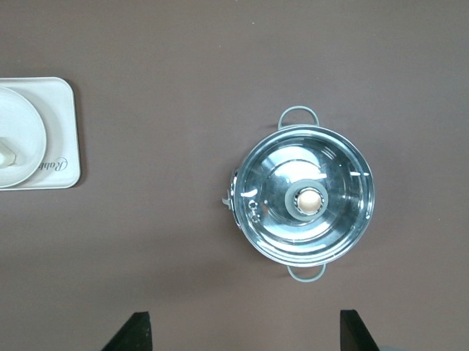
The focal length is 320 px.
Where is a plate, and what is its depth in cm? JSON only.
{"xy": [22, 132], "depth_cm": 64.4}
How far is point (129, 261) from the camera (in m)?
0.683
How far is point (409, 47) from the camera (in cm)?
65.4
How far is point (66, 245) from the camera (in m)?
0.674
